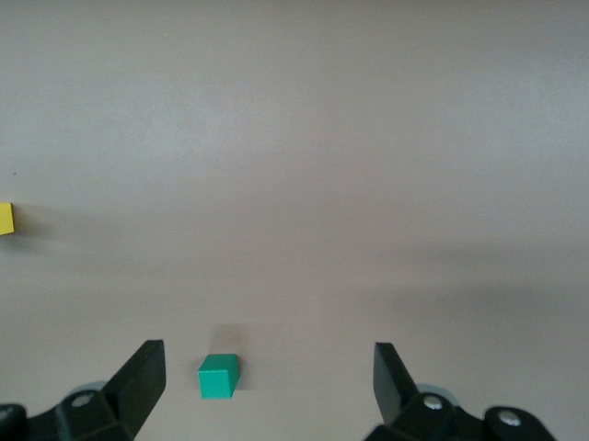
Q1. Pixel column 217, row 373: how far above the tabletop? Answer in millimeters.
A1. ~50 mm.

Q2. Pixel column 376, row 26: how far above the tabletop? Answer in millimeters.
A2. ~0 mm.

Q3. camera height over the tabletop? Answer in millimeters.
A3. ~541 mm.

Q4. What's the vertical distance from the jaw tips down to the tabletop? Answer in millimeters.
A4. ~389 mm.

